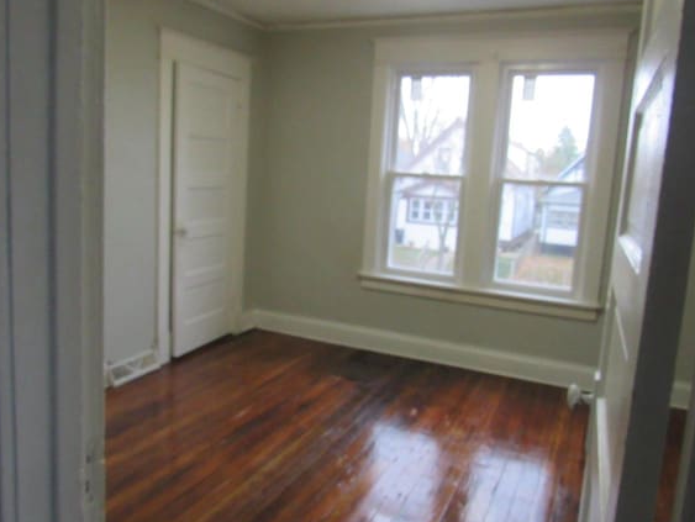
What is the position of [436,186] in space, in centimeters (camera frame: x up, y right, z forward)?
(54, 65, 412)

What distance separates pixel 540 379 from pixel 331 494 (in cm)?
198

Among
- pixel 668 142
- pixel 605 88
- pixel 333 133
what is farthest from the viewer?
pixel 333 133

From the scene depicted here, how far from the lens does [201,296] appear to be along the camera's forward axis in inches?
165

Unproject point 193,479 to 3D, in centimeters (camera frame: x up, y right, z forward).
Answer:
(-97, -68, 253)

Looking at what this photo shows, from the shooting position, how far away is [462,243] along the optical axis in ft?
13.2

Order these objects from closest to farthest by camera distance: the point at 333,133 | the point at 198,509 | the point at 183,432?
the point at 198,509, the point at 183,432, the point at 333,133

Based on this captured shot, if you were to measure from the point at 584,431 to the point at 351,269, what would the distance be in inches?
79.6

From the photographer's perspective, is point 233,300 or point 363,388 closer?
point 363,388

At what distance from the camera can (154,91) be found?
11.6 ft

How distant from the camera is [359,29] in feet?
13.6

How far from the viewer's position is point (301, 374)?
3848 millimetres

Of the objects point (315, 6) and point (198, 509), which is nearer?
point (198, 509)

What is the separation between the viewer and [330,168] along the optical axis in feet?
14.5

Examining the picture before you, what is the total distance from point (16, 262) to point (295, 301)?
4.11m

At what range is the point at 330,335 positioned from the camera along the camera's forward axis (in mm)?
4556

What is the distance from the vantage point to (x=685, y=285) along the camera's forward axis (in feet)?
1.84

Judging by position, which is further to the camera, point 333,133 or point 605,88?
point 333,133

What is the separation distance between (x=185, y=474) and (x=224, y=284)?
2.03 m

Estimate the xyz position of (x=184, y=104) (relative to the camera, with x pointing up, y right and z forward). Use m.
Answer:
(1.03, -1.07, 3.74)

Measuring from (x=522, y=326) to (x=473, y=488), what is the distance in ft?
5.21

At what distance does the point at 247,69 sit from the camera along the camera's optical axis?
4.29 meters

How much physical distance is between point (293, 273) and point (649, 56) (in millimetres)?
3932
